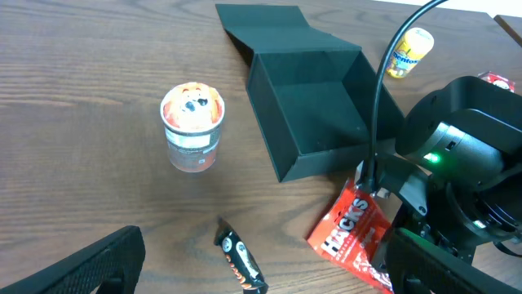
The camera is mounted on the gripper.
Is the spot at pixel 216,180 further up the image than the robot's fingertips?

Yes

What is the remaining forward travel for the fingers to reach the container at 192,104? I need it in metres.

0.221 metres

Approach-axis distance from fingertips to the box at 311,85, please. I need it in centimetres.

42.5 centimetres

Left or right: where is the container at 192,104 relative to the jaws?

Left

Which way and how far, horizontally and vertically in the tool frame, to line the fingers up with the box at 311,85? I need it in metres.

0.090 metres to the right; 0.042 metres down

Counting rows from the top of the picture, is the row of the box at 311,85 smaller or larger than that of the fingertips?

Smaller

